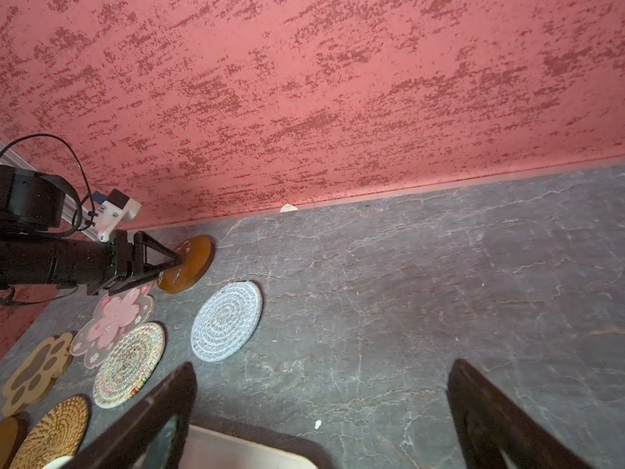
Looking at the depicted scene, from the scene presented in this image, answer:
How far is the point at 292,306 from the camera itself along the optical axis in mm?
340

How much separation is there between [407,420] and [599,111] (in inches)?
14.61

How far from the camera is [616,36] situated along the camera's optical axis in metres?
0.237

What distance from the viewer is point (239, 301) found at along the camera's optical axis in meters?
0.373

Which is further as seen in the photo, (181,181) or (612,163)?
(181,181)

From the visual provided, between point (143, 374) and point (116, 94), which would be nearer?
point (143, 374)

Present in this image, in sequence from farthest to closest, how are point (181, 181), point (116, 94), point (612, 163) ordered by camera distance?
point (181, 181), point (116, 94), point (612, 163)

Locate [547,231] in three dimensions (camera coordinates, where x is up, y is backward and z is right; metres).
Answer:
(0.004, -0.273, 0.250)

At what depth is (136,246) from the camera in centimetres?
39.1

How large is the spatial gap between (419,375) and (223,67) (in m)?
0.396

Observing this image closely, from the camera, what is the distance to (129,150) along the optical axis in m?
0.490

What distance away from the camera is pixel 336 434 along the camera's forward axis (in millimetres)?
239

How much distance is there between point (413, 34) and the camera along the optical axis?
267mm

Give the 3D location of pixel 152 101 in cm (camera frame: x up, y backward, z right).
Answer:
(18.9, -39.8, -24.1)

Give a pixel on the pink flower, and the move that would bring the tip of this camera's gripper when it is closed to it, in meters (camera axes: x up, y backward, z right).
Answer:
(113,321), offset (-0.089, -0.362, -0.338)

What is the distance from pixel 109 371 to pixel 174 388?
0.412m

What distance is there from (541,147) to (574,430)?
11.61 inches

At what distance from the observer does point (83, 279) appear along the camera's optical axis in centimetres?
35.9
